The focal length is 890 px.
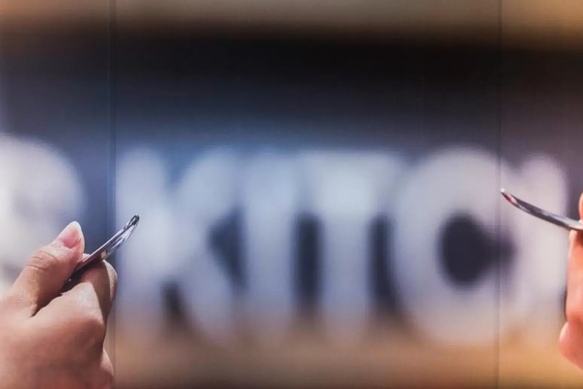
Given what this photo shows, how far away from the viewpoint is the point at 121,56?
3.00m

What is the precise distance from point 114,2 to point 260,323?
118 cm

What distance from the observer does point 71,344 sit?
9.64 ft

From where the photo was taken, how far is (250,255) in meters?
2.97

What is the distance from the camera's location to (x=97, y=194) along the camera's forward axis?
9.75 feet

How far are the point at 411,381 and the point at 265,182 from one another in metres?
0.82

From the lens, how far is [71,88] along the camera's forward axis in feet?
9.81

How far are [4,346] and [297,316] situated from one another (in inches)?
37.8

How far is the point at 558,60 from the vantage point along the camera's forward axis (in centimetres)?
304

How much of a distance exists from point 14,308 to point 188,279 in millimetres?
577

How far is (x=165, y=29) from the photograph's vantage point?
3009mm

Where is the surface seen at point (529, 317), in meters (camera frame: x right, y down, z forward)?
(0.80, 0.42, 2.99)

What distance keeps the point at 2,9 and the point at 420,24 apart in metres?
1.40

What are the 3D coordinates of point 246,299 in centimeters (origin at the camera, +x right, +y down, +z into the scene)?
(-15, 35, 297)

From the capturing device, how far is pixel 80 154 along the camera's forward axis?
2974 millimetres

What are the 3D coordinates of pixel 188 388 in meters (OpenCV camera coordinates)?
(-0.34, 0.64, 2.96)

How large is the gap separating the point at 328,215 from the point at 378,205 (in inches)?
6.7

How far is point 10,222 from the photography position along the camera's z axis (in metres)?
2.96
